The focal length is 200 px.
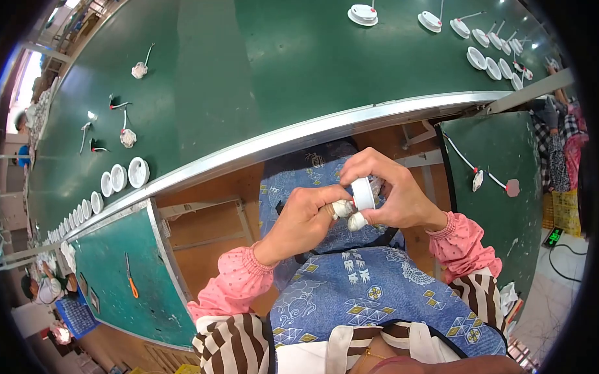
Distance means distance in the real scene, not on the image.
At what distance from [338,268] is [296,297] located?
7.9cm

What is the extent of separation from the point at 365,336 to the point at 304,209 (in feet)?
0.55

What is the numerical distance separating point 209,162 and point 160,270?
0.33m

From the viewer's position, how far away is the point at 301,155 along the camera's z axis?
1.923 ft

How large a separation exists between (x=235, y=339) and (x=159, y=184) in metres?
0.35

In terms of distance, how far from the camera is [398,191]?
22.6 centimetres

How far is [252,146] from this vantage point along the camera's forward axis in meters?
0.34

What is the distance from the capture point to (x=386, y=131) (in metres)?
0.95

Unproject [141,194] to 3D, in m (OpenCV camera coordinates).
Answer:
(-0.374, 0.014, 0.363)

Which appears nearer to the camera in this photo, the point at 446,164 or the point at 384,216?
the point at 384,216

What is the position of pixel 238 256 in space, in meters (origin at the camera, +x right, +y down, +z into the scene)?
(-0.086, 0.100, 0.264)

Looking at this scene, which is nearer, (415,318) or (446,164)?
(415,318)

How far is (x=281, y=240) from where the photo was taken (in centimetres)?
23.4

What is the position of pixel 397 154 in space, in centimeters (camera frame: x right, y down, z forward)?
(55.2, -18.5, 102.1)

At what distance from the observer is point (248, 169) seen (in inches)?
43.88

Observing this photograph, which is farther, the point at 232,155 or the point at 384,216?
the point at 232,155

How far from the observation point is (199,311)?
253 mm

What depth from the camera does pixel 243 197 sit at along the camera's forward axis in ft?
3.58

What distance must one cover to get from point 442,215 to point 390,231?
170 mm

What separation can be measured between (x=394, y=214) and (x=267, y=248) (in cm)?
16.5

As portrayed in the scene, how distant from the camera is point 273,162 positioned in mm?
579
